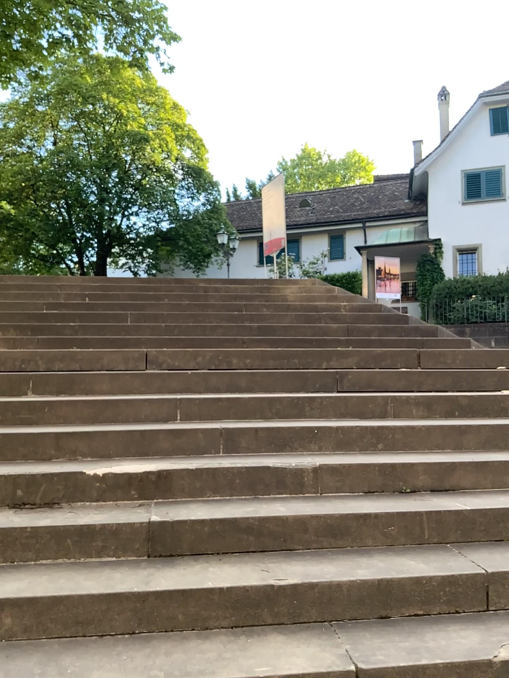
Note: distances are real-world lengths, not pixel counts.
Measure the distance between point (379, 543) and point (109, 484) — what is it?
4.05 feet

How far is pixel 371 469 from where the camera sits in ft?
9.27

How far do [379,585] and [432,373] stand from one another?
2022 mm

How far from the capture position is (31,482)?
2.62m

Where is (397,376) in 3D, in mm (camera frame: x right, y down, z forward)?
(951, 293, 3750)

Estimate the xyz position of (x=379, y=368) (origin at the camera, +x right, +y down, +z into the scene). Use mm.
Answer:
(851, 248, 3854)

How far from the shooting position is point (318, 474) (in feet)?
9.13

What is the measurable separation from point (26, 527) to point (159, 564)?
0.60m

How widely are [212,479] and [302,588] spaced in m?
0.85

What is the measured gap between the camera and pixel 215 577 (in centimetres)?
200

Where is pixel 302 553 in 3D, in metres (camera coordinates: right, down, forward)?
(0.19, 0.89, 2.27)

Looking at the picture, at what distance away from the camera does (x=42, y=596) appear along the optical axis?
6.27 ft

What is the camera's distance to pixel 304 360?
393 cm

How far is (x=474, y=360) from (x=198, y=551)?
2.58 m

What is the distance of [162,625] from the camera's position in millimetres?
1947

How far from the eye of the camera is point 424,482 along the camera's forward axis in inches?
107

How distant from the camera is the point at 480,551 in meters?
2.28
